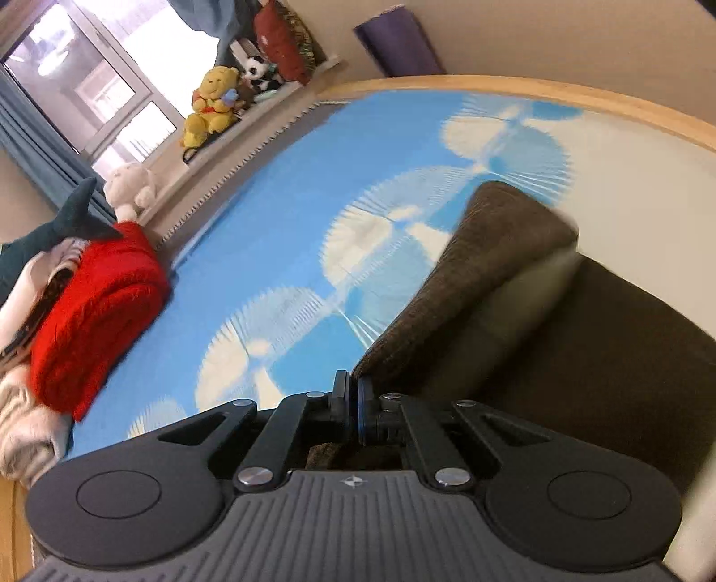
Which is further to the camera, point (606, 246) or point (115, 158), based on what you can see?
point (115, 158)

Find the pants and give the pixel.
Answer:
[492, 277]

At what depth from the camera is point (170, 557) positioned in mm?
33

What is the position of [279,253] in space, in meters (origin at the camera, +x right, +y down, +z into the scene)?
(-0.145, -0.092, 0.616)

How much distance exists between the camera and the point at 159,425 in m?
0.525

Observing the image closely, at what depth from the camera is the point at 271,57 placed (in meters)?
1.073

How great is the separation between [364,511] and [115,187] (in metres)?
1.430

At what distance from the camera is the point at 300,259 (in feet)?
1.868

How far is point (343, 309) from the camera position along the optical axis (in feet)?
1.467

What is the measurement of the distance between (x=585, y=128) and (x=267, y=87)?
4.124ft

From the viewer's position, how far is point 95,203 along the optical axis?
129.0cm

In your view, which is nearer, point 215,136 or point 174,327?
point 174,327

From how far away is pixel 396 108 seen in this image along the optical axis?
2.380ft

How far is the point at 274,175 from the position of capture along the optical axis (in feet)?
2.898

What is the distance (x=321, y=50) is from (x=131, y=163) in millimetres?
885

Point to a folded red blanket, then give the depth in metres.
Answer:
(94, 321), 0.662 metres

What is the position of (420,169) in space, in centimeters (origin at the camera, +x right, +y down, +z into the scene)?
(10.9, -22.9, 54.2)

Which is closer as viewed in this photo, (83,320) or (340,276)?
(340,276)

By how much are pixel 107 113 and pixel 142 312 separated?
5.295 ft
